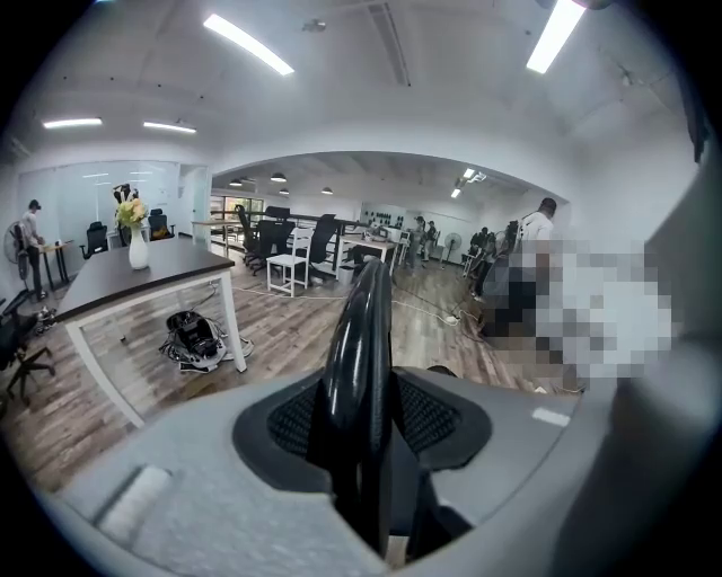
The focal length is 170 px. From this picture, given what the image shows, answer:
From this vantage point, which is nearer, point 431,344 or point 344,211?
point 431,344

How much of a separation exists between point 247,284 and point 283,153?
2.683 metres

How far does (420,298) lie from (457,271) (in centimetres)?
319.7

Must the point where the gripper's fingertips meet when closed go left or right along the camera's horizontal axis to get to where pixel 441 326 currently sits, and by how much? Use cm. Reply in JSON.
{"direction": "right", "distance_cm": 103.3}

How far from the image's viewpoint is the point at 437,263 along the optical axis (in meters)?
5.271

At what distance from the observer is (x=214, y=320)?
4.476 ft

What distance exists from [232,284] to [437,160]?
350.6cm

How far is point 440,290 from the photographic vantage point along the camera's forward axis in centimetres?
342.1

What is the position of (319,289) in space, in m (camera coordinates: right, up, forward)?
(-0.601, -0.063, 2.508)

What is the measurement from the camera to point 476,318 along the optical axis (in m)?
2.362

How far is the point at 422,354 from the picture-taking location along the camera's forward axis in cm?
147.4

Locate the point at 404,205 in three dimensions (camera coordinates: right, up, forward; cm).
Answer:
(143.1, 255.7, 509.7)

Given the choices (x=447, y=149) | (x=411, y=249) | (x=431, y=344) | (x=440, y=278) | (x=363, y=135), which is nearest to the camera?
(x=431, y=344)

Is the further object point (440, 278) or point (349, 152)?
point (440, 278)

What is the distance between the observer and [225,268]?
720mm

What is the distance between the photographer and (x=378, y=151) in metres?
2.233

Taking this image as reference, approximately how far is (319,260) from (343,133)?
2.230 meters

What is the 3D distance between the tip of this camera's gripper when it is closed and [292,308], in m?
1.954

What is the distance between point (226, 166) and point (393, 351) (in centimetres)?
580.2

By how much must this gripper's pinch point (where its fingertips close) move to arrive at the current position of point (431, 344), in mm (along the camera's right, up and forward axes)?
(737, -568, 1533)

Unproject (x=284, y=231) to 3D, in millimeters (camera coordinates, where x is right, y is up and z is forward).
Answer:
(-1104, 786, 2327)

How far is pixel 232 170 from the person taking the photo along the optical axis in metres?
3.460

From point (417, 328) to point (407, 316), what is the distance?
28.1 centimetres

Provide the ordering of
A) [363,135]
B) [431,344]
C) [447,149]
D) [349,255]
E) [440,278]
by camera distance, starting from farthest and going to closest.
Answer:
[440,278]
[349,255]
[363,135]
[447,149]
[431,344]

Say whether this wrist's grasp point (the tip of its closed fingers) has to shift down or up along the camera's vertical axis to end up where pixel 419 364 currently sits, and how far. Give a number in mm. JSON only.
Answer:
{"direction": "down", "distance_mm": 636}

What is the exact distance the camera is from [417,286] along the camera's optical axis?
133.18 inches

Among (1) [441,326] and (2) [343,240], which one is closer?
(1) [441,326]
